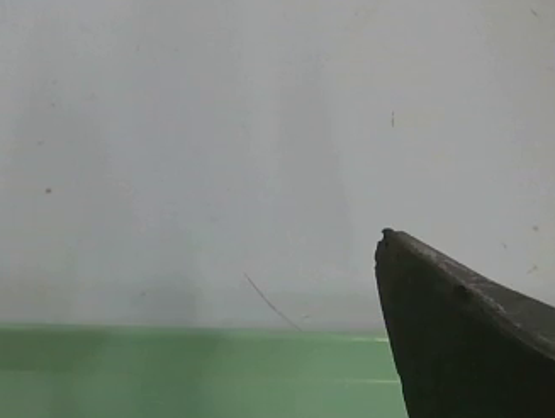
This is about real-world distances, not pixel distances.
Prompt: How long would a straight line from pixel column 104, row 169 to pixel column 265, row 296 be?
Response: I'd say 0.091 m.

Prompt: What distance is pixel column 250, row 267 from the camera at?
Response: 0.266 m from the camera.

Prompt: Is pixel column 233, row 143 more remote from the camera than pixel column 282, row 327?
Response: yep

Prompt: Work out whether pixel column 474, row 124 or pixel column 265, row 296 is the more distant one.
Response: Pixel column 474, row 124 is more distant.

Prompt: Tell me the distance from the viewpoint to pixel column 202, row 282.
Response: Roughly 0.260 m from the viewpoint.

